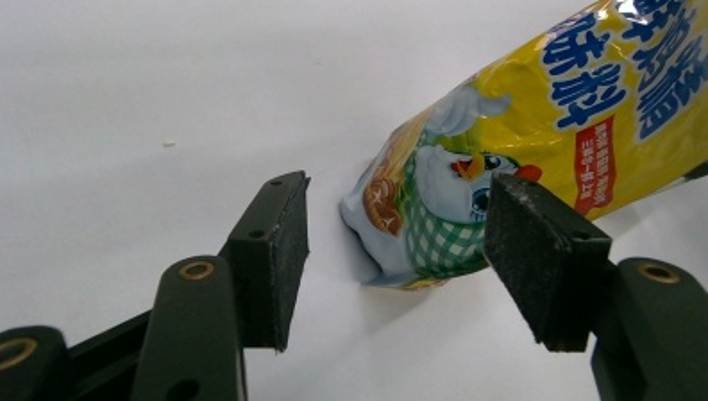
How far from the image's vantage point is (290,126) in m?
0.215

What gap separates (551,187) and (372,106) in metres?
0.141

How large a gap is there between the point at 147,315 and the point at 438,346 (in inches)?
6.46

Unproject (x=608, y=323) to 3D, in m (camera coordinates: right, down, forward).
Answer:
(0.046, 0.022, 0.068)

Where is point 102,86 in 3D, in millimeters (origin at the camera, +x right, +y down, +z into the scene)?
(-116, -53, 180)

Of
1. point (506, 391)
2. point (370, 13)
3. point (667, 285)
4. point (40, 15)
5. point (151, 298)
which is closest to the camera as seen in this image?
point (667, 285)

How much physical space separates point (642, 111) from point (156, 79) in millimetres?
204

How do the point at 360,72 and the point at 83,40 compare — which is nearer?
the point at 83,40

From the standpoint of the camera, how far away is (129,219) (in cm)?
16.4

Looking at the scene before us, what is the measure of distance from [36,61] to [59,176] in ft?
0.186

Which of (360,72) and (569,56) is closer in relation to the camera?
(569,56)

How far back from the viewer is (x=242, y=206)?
7.33 inches

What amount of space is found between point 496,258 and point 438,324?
0.121m

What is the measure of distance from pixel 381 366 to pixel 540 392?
0.104 m

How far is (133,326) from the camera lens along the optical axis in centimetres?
6.8

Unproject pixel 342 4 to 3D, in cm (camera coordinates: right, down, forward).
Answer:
(-0.8, -13.9, 27.3)

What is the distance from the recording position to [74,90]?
174 millimetres

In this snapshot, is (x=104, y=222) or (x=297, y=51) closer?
(x=104, y=222)

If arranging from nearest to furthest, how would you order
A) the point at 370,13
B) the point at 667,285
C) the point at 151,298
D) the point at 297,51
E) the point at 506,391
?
1. the point at 667,285
2. the point at 151,298
3. the point at 506,391
4. the point at 297,51
5. the point at 370,13

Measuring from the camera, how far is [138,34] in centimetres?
19.7

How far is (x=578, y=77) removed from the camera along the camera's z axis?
0.432 feet

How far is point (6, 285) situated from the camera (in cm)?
14.0

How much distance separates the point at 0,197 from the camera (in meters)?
0.149
